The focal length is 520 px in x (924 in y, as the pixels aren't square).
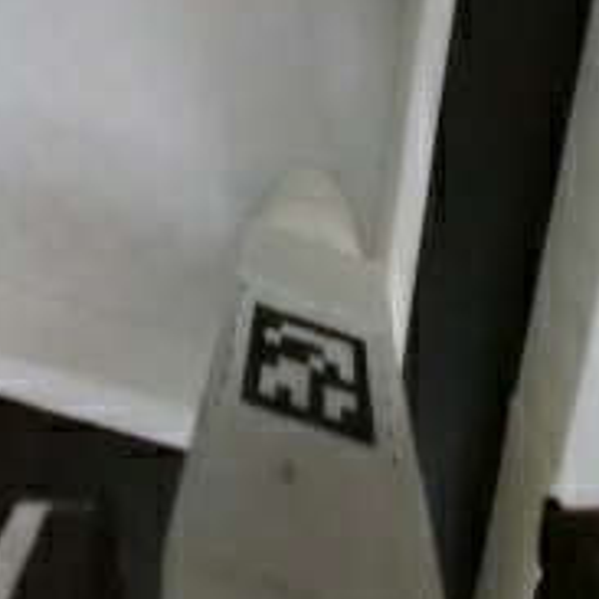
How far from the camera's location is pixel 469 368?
154 millimetres

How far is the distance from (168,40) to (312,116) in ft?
0.133

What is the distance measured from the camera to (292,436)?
0.077 m

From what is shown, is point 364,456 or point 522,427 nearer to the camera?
point 364,456

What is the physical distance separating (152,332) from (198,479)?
0.296 feet

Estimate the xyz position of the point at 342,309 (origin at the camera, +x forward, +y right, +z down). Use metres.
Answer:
(0.100, 0.008, 0.001)

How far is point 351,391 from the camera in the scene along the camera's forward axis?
86mm

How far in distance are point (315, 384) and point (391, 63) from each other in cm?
7.0

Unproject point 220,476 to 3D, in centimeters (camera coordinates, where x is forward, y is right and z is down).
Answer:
(6.9, -1.0, 1.3)

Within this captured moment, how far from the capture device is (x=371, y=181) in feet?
0.467

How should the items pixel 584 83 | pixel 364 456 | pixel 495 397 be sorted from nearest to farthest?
pixel 364 456, pixel 584 83, pixel 495 397

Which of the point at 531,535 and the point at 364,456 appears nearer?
the point at 364,456

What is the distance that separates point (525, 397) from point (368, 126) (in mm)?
63

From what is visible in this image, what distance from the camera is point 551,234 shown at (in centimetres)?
14.4

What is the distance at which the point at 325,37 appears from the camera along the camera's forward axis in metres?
0.136

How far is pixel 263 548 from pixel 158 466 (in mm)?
110

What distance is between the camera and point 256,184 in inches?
5.68

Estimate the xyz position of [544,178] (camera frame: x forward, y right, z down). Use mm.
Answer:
(143, 67, -19)

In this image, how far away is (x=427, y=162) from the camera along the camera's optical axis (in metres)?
0.115

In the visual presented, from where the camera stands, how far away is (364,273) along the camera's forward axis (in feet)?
0.364

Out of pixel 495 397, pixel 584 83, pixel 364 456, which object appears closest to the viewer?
pixel 364 456

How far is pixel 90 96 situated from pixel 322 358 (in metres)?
0.089
